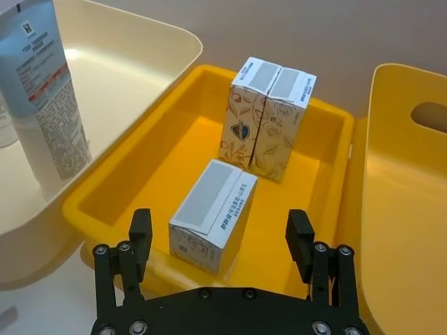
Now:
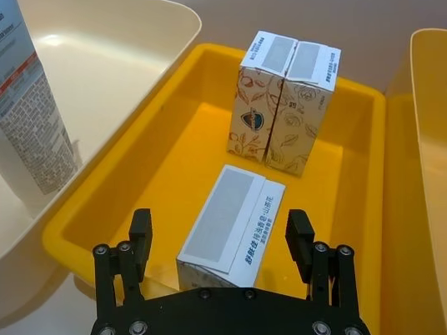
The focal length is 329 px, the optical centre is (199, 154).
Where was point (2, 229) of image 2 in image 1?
[21, 210]
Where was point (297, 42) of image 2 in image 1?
[280, 68]
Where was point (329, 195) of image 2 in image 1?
[304, 200]
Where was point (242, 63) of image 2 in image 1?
[233, 82]
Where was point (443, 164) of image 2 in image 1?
[406, 181]
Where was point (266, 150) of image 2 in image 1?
[251, 158]
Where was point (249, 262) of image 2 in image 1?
[224, 228]
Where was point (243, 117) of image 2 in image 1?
[233, 128]
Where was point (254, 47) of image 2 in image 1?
[244, 70]
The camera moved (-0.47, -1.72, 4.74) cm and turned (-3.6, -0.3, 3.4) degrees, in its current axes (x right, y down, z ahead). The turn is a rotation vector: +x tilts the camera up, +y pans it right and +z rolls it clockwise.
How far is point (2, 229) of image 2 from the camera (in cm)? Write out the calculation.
Match in image 1: (21, 210)
Lens distortion: small
Corrected for the turn = (21, 210) rotated by (3.6, 0.3, -3.4) degrees = (28, 199)
Parallax in y = 199 - 229 = -30 px
Pixels from centre = 199 - 154 = 45 px
Depth = (focal length · move down - pixels from centre · move ahead) / parallax = (329 · (-1.72) - 45 · 4.74) / (-30) = (-565.88 - 213.3) / (-30) = -779.18 / (-30) = 26.0 cm
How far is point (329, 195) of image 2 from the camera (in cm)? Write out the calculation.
Match in image 1: (304, 200)
Lens distortion: small
Corrected for the turn = (304, 200) rotated by (3.6, 0.3, -3.4) degrees = (307, 173)
Parallax in x = 307 - 329 = -22 px
Pixels from centre = 307 - 199 = 108 px
Depth = (focal length · move right - pixels from centre · move ahead) / parallax = (329 · (-0.47) - 108 · 4.74) / (-22) = (-154.63 - 511.92) / (-22) = -666.55 / (-22) = 30.3 cm
